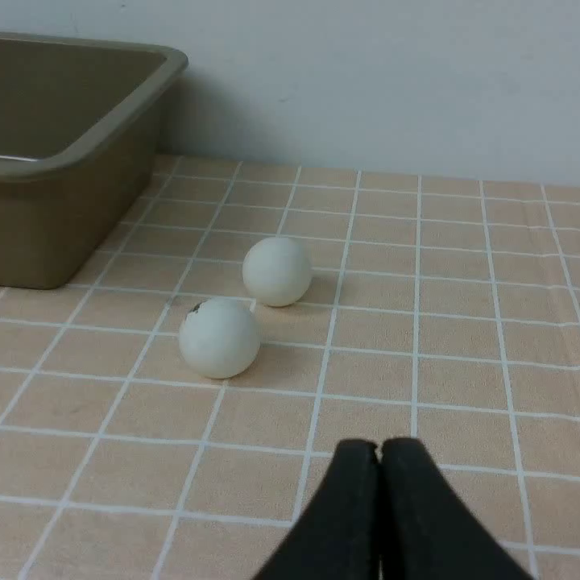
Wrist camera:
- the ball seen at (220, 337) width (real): 3.9 centimeters
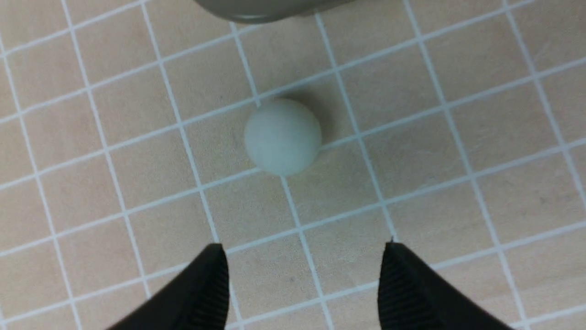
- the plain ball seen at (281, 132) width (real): 3.8 centimeters
